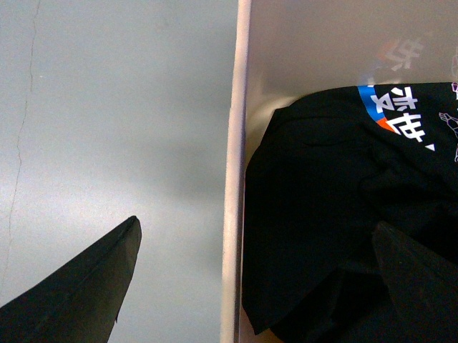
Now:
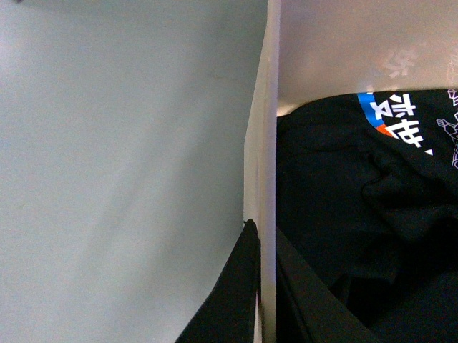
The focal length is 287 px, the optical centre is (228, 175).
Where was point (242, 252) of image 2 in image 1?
on the gripper
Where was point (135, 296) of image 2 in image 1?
hidden
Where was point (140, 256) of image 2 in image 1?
hidden
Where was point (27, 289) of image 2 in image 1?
out of view
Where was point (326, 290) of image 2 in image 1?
on the gripper
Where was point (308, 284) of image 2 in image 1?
on the gripper
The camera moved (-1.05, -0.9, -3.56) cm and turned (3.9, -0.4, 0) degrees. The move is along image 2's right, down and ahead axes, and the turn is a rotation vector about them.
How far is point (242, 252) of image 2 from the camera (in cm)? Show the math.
In image 1: it moves with the camera, so can't triangulate
Depth ≈ 7.8 cm
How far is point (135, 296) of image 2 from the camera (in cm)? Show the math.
In image 1: hidden, so can't triangulate
Depth ≈ 26.7 cm
